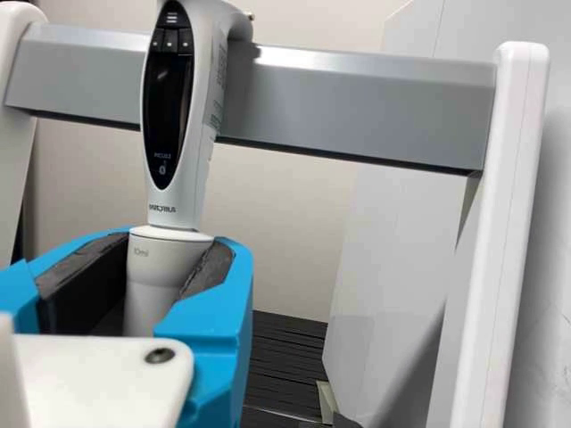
the depth at the surface at [133, 49], in centimetres? Roughly is fine.
Answer: 21 cm
Camera distance of the pipette at [178, 115], in centimetres? Roughly is fine.
Answer: 12 cm
Can you tell me whether the grey crossbar at [357, 102] or the surface at [112, 150] is closer to the camera?
Answer: The grey crossbar at [357, 102]
From the camera, how far is the surface at [562, 16], in centimetres? Roughly is fine.
Answer: 19 cm
Say the depth of the surface at [521, 71]. (Unit: centimetres) Roughly is fine.
Answer: 17 cm
How far is the surface at [409, 78] from me, looking through this camera, in centimetres? Roughly is fine.
Answer: 18 cm
